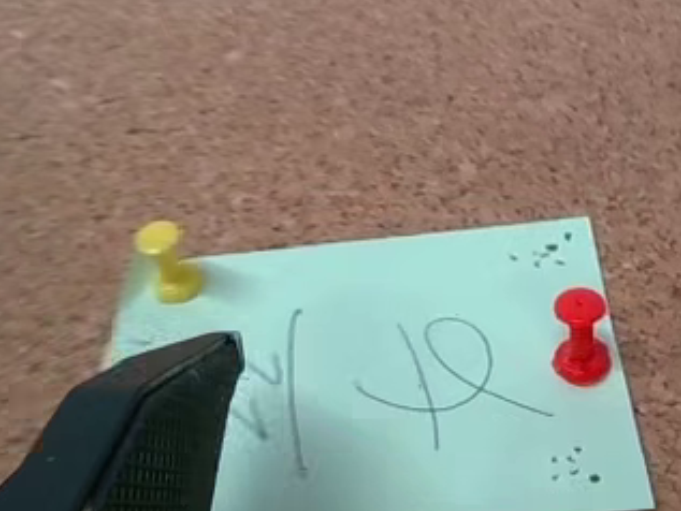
**whats closer to the camera the surface at (114, 451) or the surface at (527, 305)**
the surface at (114, 451)

**whats closer to the camera the surface at (649, 142) or the surface at (475, 415)**
the surface at (475, 415)

**whats closer to the camera the surface at (308, 336) or the surface at (162, 76)**
the surface at (308, 336)

**At what distance from the camera does the surface at (271, 26) appear (centimetres)?**
18.4 centimetres

